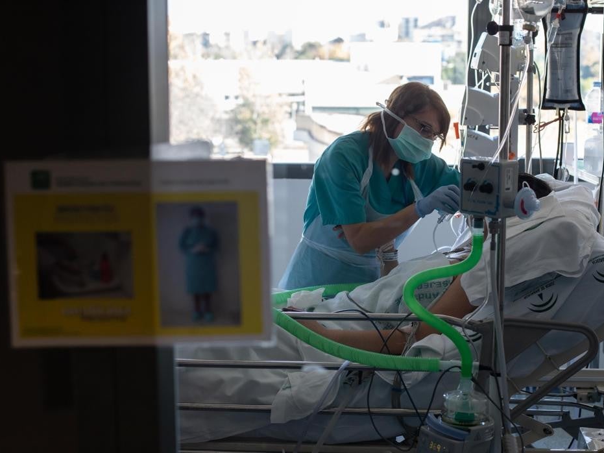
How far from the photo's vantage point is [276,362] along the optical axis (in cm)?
170

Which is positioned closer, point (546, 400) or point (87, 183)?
point (87, 183)

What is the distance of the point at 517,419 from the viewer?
1.88 metres

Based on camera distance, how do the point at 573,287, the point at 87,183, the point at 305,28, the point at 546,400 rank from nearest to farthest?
the point at 87,183 < the point at 573,287 < the point at 546,400 < the point at 305,28

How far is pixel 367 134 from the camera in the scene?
248 cm

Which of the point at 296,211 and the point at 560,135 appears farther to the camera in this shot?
the point at 296,211

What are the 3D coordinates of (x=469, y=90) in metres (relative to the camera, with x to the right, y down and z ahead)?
(0.57, -0.46, 2.48)

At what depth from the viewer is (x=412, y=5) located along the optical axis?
11.5ft

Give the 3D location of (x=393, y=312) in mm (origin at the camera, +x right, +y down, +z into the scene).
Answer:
(271, 255, 2160)

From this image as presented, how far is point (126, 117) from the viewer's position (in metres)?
0.71

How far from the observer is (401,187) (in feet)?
8.52

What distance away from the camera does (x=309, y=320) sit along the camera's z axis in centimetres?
202

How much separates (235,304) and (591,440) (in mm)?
1629

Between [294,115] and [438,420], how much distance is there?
2.19 m

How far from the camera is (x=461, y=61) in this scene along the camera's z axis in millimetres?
3599

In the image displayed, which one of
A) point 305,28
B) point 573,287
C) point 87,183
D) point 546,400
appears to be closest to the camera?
point 87,183

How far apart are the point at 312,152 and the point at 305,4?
69 cm

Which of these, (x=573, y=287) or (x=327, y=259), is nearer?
(x=573, y=287)

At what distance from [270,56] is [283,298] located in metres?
1.53

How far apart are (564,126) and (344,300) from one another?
1.21 metres

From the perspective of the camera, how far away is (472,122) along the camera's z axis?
8.11ft

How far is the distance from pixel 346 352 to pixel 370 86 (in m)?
2.11

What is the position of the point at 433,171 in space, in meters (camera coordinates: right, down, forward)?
(0.48, -0.20, 2.66)
